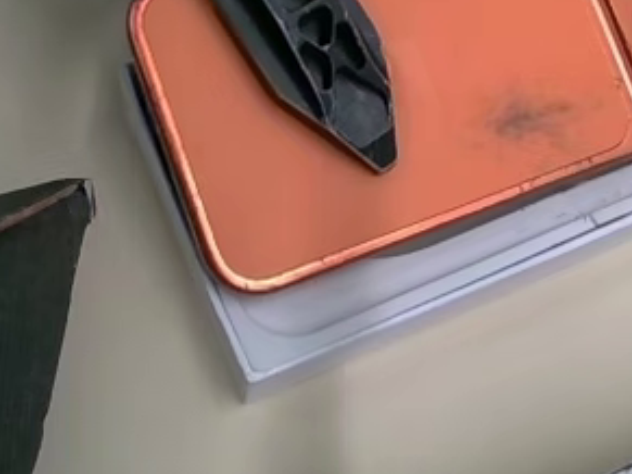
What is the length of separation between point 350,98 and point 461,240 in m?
0.06

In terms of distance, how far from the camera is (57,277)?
3.65 inches

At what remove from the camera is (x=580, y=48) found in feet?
0.72

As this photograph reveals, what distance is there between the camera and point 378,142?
0.660ft

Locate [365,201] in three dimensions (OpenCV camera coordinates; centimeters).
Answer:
(1.2, -0.9, 20.5)

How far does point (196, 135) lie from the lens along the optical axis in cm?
19.8

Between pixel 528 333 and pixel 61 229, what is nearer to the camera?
pixel 61 229

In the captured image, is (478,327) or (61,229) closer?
(61,229)

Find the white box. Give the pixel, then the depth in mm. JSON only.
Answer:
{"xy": [279, 355], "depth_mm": 223}

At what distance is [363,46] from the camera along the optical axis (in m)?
0.19

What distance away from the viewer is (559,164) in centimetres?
21.5

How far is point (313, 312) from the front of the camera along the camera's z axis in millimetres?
227

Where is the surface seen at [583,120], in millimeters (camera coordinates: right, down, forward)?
(69, -30, 218)

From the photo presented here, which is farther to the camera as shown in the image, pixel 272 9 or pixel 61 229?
pixel 272 9

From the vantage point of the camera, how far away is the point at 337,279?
0.23 m

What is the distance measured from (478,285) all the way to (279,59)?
0.284 ft

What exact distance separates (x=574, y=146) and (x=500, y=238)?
37 millimetres

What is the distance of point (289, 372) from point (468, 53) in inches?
3.68
